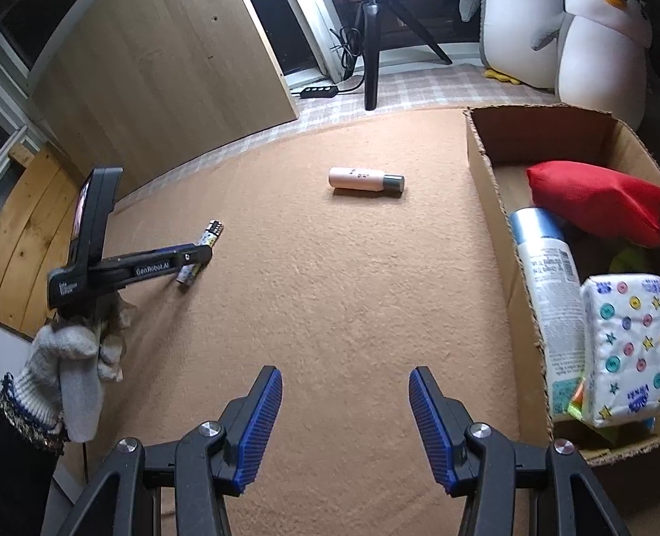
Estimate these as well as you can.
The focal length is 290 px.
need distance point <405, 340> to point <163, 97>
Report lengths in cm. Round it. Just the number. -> 51
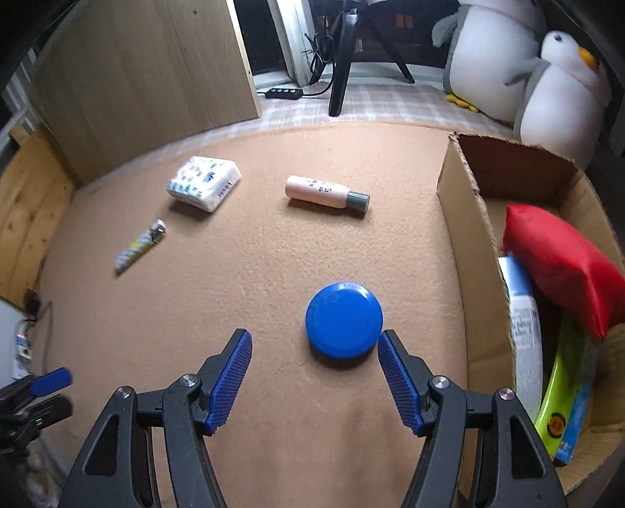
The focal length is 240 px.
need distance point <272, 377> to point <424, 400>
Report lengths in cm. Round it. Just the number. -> 11
